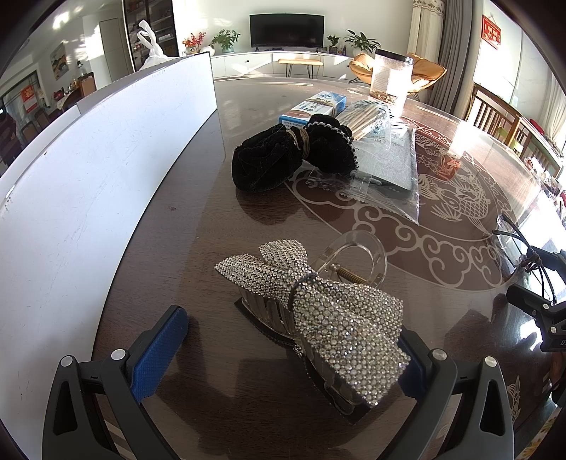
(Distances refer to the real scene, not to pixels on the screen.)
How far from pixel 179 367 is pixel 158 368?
31 millimetres

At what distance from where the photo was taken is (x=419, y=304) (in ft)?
0.377

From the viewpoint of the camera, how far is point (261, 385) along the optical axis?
0.094 meters

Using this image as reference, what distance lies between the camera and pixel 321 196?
0.551 ft

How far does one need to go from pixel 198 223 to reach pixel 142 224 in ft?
0.176

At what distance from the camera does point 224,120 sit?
0.856ft

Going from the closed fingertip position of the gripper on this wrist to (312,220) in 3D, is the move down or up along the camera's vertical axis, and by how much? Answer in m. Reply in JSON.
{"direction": "up", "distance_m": 0.053}

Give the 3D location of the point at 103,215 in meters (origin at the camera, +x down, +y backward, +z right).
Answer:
(-0.020, -0.112, -0.117)

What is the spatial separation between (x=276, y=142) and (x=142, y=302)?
14.2 centimetres

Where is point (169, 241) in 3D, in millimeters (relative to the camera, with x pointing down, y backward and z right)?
(-3, -146, -78)

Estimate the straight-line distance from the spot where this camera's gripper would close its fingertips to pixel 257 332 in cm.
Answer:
2.5

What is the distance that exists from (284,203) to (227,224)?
4.5cm

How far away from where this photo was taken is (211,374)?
3.82 inches

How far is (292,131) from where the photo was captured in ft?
0.486

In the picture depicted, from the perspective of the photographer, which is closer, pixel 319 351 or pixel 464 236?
pixel 319 351

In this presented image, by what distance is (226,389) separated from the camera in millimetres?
93

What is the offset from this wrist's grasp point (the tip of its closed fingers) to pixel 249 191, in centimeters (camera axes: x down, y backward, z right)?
(-7.5, -3.1, -2.0)

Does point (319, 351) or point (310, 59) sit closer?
point (319, 351)

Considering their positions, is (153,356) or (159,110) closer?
(153,356)

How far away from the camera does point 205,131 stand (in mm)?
242

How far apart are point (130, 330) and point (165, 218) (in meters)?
0.091

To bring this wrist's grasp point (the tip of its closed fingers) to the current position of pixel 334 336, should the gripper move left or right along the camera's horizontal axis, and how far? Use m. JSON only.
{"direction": "right", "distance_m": 0.018}

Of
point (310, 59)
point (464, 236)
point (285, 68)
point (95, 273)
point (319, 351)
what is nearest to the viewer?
point (319, 351)

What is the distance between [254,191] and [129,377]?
0.472 ft

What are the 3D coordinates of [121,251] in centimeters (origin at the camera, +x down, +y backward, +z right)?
(0.4, -13.4, -11.8)

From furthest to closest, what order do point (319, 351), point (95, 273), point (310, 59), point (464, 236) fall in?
point (310, 59)
point (464, 236)
point (95, 273)
point (319, 351)

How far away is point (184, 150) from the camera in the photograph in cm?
21.8
